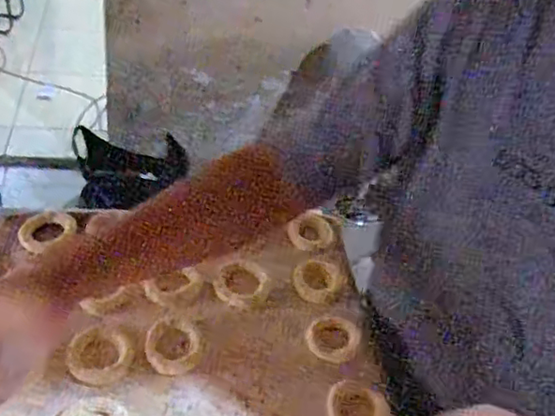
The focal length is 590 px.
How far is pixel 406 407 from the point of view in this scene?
0.57 m

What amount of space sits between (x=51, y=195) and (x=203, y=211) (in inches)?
64.31

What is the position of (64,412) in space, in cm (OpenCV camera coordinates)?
(-19.5, 18.7, 53.2)

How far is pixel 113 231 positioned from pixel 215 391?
236mm

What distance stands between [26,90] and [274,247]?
2.21m

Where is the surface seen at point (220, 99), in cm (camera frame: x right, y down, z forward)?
(-17.9, -34.2, 185.4)

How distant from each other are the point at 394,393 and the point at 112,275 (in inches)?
12.83

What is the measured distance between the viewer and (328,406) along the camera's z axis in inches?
22.66

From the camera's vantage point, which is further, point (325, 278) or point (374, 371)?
point (325, 278)

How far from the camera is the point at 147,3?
5.728 feet

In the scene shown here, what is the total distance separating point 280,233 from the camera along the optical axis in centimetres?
70.9

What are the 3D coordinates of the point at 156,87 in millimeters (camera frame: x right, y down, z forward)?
(-381, -378, 1832)

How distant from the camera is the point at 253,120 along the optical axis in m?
1.87

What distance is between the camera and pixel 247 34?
1782 mm

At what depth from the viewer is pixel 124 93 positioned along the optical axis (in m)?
1.85

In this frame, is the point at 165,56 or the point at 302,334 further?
the point at 165,56

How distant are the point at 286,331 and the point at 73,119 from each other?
186.0cm

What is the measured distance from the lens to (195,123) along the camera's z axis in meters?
1.87

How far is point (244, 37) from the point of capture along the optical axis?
178.6cm

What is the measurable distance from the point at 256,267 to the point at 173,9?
1.29 metres

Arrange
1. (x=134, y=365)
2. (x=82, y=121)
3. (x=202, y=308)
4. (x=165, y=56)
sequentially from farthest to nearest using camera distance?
(x=82, y=121) > (x=165, y=56) > (x=202, y=308) > (x=134, y=365)

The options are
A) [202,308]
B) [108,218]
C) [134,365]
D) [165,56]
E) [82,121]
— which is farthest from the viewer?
[82,121]

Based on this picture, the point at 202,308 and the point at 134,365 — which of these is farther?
the point at 202,308
